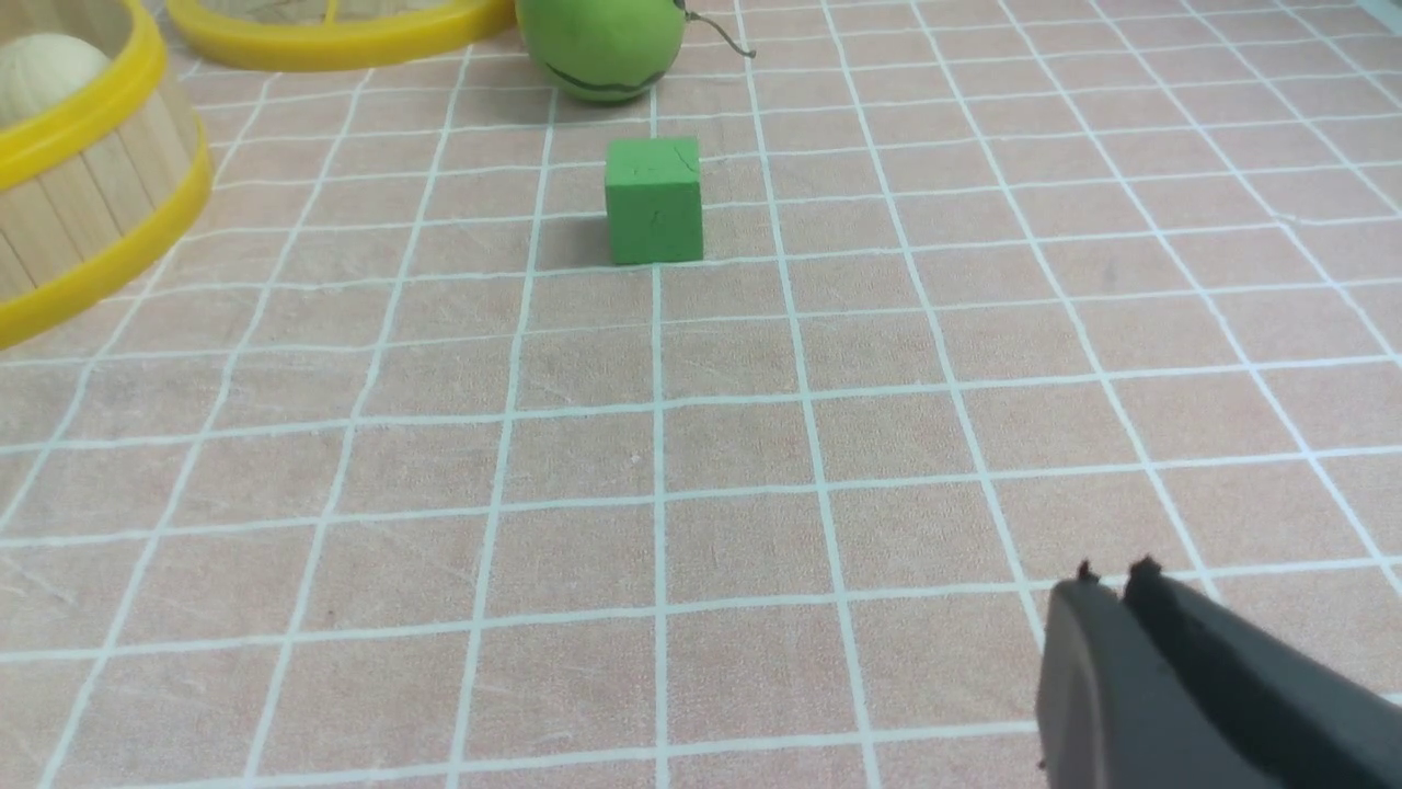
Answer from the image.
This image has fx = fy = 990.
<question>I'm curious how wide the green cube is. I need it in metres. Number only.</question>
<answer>0.036</answer>
